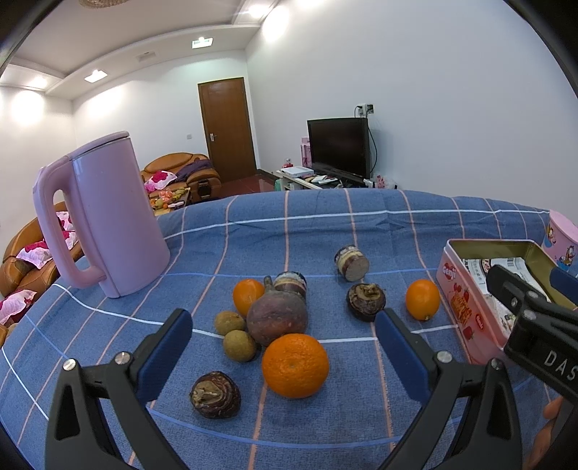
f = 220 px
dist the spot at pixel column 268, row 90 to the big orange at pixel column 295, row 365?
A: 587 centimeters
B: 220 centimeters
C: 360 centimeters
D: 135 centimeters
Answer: C
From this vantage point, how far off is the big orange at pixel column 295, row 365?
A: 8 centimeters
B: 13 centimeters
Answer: B
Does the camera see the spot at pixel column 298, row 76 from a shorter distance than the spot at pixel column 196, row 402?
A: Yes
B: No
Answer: B
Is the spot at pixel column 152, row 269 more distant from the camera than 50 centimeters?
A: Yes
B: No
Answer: B
